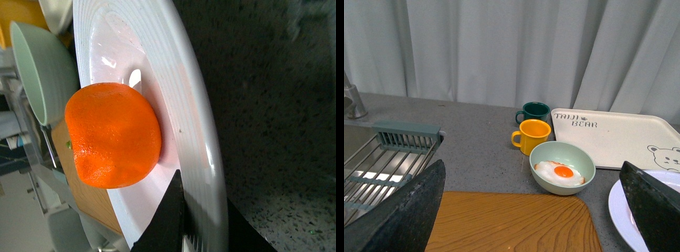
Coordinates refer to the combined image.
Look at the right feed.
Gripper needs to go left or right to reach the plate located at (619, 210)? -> right
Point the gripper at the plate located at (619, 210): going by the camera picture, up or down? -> down
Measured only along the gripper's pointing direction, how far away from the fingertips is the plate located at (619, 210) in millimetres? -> 167 millimetres
